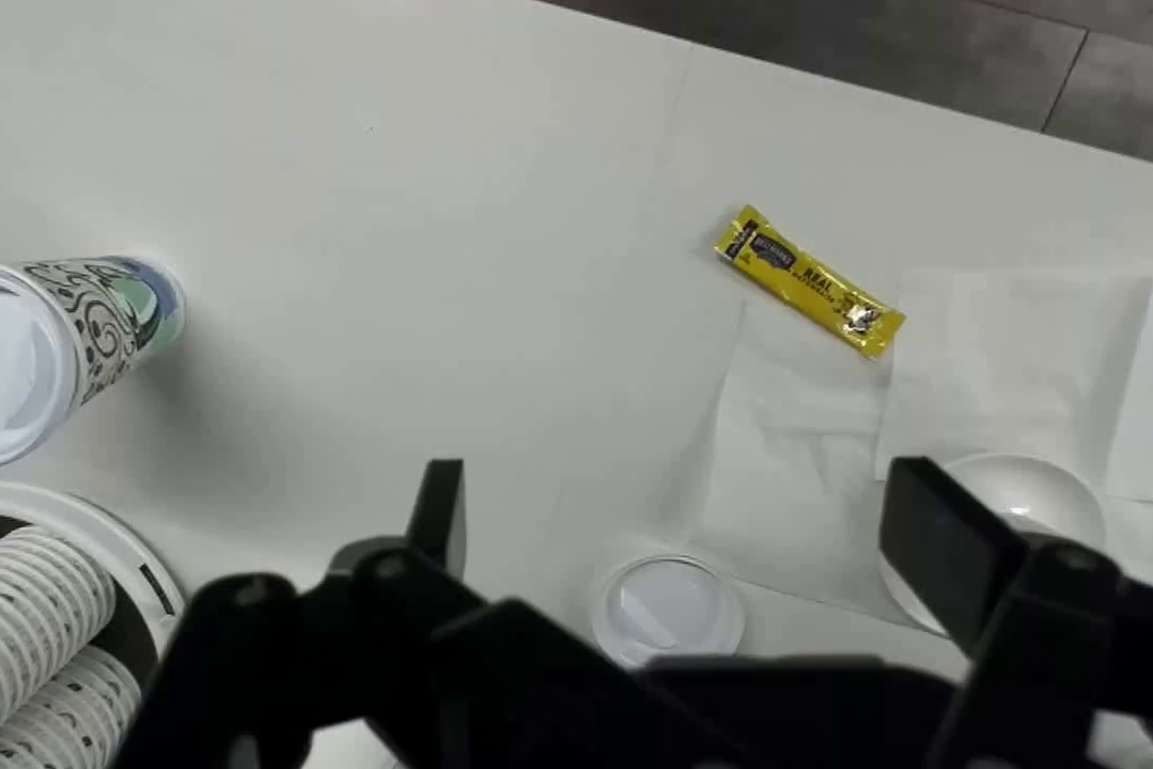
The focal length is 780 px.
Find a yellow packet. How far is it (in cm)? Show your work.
Location: (810, 281)
Edges: (728, 227), (889, 342)
Size in pixels = sqrt((889 - 728)^2 + (342 - 227)^2) = 198 px
Actual size: about 10.9 cm
Distance = focal length * actual size / size in pixels = 780 * 10.9 / 198 = 42.9 cm
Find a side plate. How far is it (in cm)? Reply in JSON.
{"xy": [1043, 483], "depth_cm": 42.7}
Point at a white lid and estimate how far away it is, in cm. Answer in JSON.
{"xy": [669, 610], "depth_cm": 49.8}
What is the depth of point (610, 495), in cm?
48.1
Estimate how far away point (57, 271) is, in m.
0.391
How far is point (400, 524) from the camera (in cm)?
51.1
